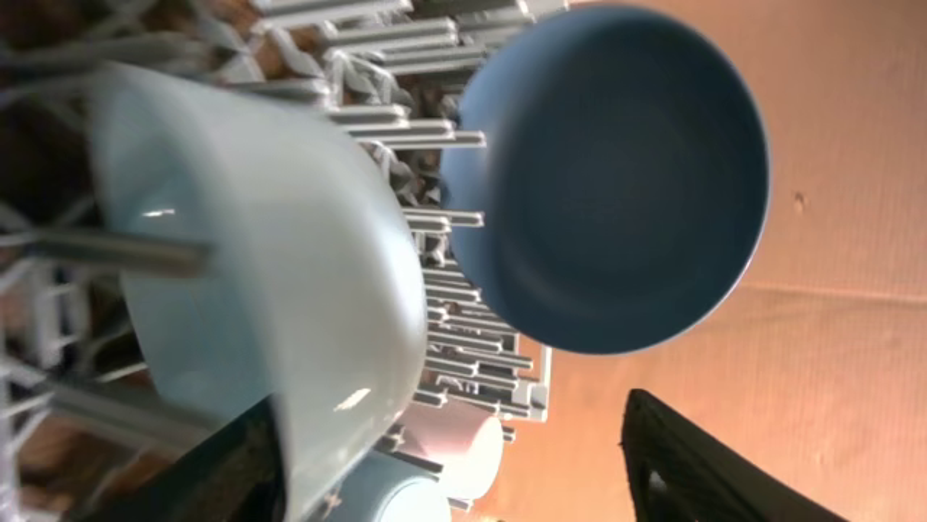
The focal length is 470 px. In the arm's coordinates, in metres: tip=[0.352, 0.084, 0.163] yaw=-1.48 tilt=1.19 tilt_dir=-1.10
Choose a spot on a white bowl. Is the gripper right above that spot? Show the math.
White bowl: pixel (307, 292)
Where the gripper would land: (356, 411)
Error right in the picture: about -0.007 m
Error up in the picture: about 0.027 m
Picture right, in the arm's axes = (cos(yaw), sin(yaw)) = (cos(-1.48), sin(-1.48)) = (0.091, -0.996)
Picture up, in the arm's axes = (-sin(yaw), cos(yaw)) = (0.996, 0.091)
Move = error right * picture right + error up * picture up = -0.007 * (0.091, -0.996) + 0.027 * (0.996, 0.091) = (0.026, 0.009) m
Goal = tip + move = (0.352, 0.084) + (0.026, 0.009) = (0.378, 0.093) m
Length of the move = sqrt(0.026^2 + 0.009^2) = 0.028 m
Lined up (within 0.02 m)? 0.028 >= 0.02, so no
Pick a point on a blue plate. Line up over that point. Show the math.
Blue plate: pixel (616, 180)
Where the gripper would land: (356, 411)
Error right in the picture: about 0.231 m
Error up in the picture: about 0.069 m
Picture right, in the arm's axes = (cos(yaw), sin(yaw)) = (cos(-1.48), sin(-1.48)) = (0.091, -0.996)
Picture up, in the arm's axes = (-sin(yaw), cos(yaw)) = (0.996, 0.091)
Move = error right * picture right + error up * picture up = 0.231 * (0.091, -0.996) + 0.069 * (0.996, 0.091) = (0.090, -0.224) m
Goal = tip + move = (0.352, 0.084) + (0.090, -0.224) = (0.442, -0.140) m
Length of the move = sqrt(0.090^2 + (-0.224)^2) = 0.241 m
Lined up before moving (within 0.02 m)? 0.241 >= 0.02, so no
